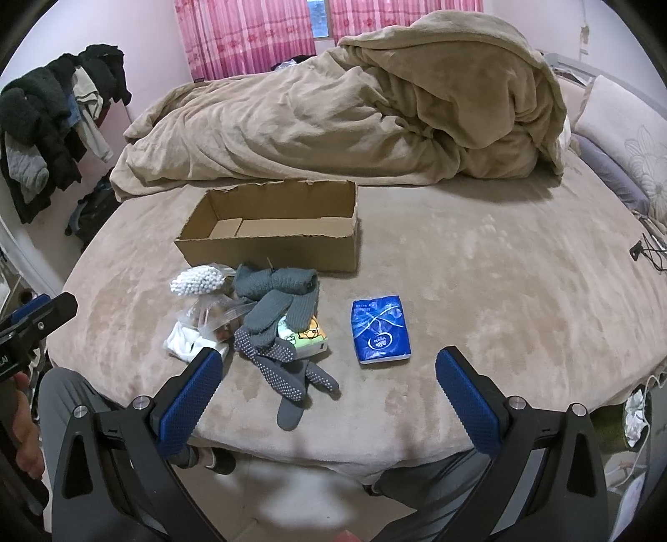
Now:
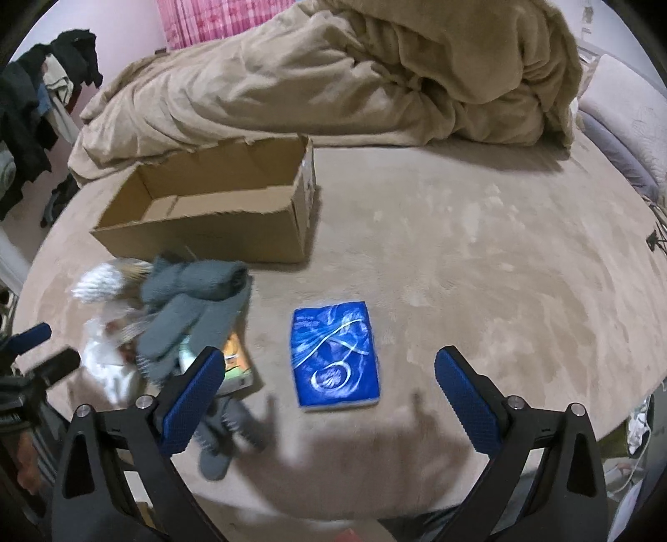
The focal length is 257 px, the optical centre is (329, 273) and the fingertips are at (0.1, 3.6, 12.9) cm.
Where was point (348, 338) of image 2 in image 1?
[389, 317]
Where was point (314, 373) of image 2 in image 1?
[369, 339]
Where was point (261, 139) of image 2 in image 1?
[318, 181]
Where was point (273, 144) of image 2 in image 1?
[328, 185]
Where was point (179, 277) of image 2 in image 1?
[271, 278]
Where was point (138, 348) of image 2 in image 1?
[241, 326]
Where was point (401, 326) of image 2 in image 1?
[422, 312]
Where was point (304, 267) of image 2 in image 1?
[354, 275]
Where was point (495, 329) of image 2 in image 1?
[485, 316]
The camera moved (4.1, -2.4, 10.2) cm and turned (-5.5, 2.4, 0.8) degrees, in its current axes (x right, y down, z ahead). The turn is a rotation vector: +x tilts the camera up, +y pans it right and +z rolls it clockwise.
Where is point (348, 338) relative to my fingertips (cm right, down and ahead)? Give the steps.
In image 1: (389, 317)
Lens distortion: small
With the camera's turn undone = (389, 317) rotated by (5.5, -2.4, -0.8) degrees = (378, 291)
Shift in y = 291 - 338 = -47 px
Pixels from centre = 291 - 273 = 18 px
Depth = (focal length * move down - pixels from centre * move ahead) / shift = (257 * (-2.4) - 18 * 10.2) / (-47) = (-616.8 - 183.6) / (-47) = -800.4 / (-47) = 17.0 cm
Right of the camera = (x - centre x) * depth / focal length = (348 - 329) * 17.0 / 257 = 1.3 cm
Down from the camera = (y - centre y) * depth / focal length = (338 - 273) * 17.0 / 257 = 4.3 cm
Offset = (right, down, depth) - fingertips = (1.3, 4.3, 17.0) - (0.1, 3.6, 12.9) = (1.2, 0.7, 4.1) cm
Is that point where the fingertips would close? no
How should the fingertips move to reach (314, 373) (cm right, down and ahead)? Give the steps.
In image 1: (369, 339)
Lens distortion: small
With the camera's turn undone = (369, 339) rotated by (5.5, -2.4, -0.8) degrees = (358, 312)
Shift in y = 312 - 373 = -61 px
Pixels from centre = 312 - 273 = 39 px
Depth = (focal length * move down - pixels from centre * move ahead) / shift = (257 * (-2.4) - 39 * 10.2) / (-61) = (-616.8 - 397.8) / (-61) = -1014.6 / (-61) = 16.6 cm
Right of the camera ~ -1.1 cm
Down from the camera ~ 6.9 cm
Offset = (right, down, depth) - fingertips = (-1.1, 6.9, 16.6) - (0.1, 3.6, 12.9) = (-1.2, 3.3, 3.7) cm
Is that point where the fingertips would close? no
